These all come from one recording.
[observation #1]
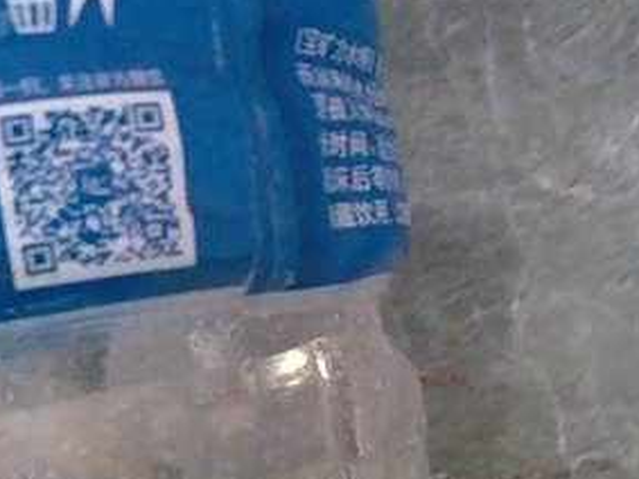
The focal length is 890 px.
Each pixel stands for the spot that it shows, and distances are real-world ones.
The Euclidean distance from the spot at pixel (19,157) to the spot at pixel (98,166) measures 5 mm.
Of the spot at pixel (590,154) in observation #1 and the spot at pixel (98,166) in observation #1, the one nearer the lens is the spot at pixel (98,166) in observation #1.
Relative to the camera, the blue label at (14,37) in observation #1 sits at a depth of 60 mm.
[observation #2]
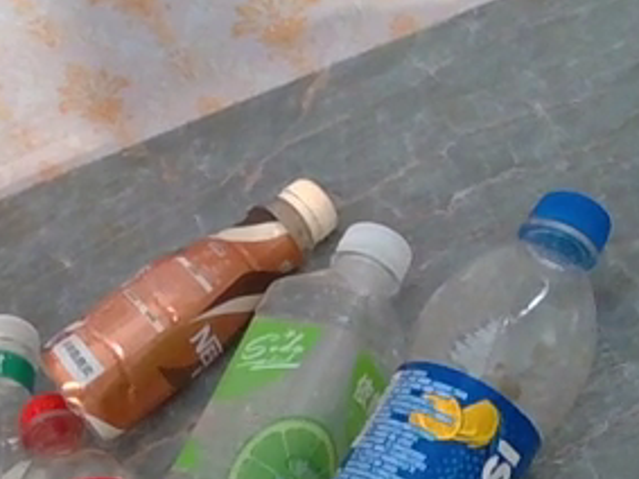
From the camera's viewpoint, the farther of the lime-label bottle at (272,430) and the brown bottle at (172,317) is the brown bottle.
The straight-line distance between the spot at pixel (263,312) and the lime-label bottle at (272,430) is 60 mm.
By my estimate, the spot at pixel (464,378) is 302 mm from the camera.
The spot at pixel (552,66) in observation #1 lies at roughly 115 mm from the camera.
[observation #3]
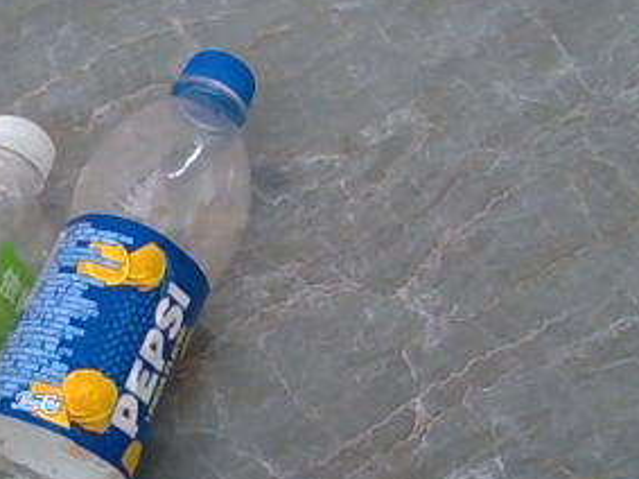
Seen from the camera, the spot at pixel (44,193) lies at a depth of 391 mm.
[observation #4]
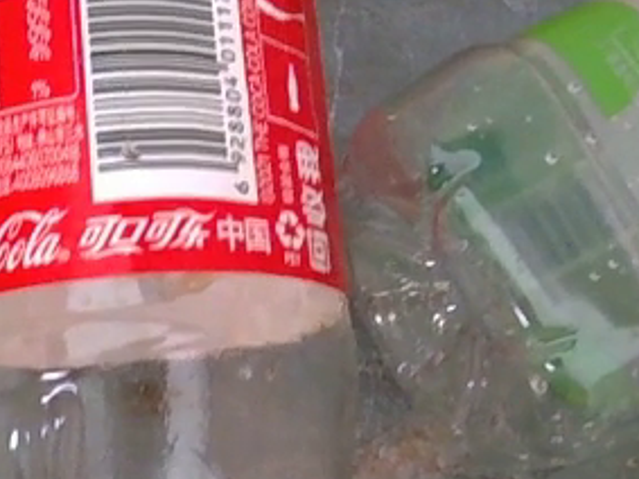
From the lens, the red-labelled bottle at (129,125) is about 100 mm away.
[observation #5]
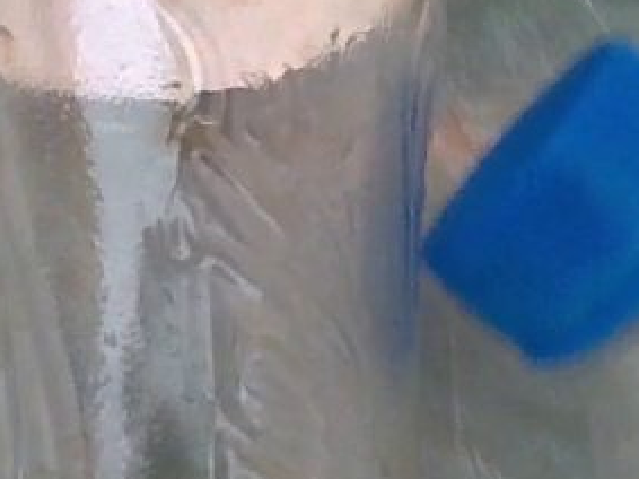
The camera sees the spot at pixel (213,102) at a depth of 75 mm.
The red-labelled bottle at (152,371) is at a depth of 71 mm.
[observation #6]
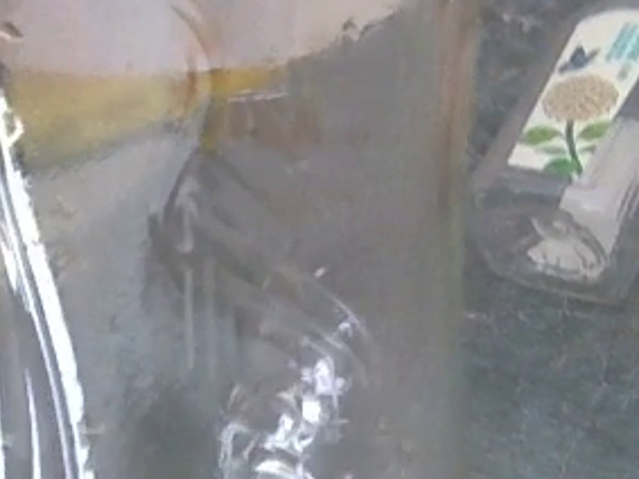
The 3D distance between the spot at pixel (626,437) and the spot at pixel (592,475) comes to 18 mm.
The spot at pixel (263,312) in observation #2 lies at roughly 372 mm from the camera.
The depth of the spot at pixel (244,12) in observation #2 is 575 mm.
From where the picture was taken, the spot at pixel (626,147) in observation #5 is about 95 mm away.
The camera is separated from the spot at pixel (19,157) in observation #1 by 59 mm.
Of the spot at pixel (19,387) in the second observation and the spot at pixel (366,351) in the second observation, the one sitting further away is the spot at pixel (19,387) in the second observation.
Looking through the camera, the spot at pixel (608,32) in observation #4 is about 120 mm away.
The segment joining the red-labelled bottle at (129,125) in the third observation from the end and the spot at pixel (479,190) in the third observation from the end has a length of 42 mm.
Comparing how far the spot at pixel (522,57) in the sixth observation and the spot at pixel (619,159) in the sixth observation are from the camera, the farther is the spot at pixel (522,57) in the sixth observation.
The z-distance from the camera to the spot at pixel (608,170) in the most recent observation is 310 mm.
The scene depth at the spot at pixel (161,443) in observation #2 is 420 mm.
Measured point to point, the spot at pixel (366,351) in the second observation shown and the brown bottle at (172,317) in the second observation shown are 102 mm apart.
